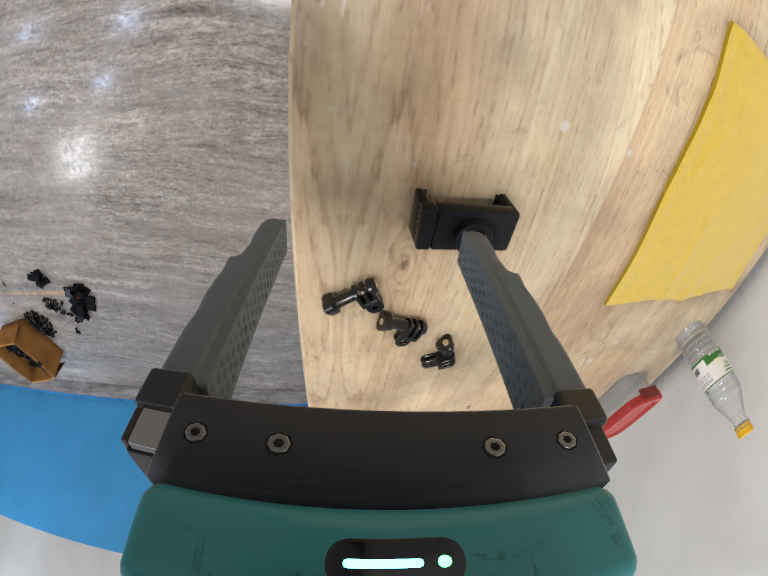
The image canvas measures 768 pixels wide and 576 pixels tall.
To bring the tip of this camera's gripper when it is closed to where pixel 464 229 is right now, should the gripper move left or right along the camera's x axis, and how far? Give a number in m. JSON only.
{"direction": "right", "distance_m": 0.054}

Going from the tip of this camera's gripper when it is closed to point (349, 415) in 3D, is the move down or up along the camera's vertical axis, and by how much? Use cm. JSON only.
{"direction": "down", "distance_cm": 4.5}

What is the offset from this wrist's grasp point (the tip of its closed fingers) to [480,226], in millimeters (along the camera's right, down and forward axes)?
(64, -16, 49)

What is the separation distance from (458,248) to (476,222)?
0.81 inches

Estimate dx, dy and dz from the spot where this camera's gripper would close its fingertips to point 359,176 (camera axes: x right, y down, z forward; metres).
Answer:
(-0.011, -0.048, 0.054)

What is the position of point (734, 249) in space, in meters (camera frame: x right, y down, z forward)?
(0.482, -0.053, 0.333)

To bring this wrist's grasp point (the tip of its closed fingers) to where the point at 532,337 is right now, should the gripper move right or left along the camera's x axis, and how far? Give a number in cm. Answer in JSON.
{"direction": "right", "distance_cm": 4.8}

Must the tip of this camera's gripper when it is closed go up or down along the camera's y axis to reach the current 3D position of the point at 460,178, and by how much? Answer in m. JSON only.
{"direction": "up", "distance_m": 0.051}

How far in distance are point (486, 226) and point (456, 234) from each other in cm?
2.0

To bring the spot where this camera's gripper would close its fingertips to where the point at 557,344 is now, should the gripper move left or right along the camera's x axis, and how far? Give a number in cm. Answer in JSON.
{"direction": "right", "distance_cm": 5.6}

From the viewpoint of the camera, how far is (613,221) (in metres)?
0.276

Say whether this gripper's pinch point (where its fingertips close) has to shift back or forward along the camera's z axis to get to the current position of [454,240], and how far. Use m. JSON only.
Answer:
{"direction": "forward", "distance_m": 0.057}

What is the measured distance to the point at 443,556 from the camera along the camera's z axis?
0.040 meters

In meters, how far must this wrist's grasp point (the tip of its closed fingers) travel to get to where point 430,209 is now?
0.063

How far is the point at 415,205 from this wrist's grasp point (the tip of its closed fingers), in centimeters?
7.5

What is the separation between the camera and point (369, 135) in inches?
7.95

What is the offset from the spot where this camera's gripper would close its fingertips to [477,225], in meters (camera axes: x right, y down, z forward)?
(0.062, -0.016, 0.049)

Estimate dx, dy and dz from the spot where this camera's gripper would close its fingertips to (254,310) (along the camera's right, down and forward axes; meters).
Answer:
(-0.038, 0.029, -0.053)

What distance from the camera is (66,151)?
33.81 inches
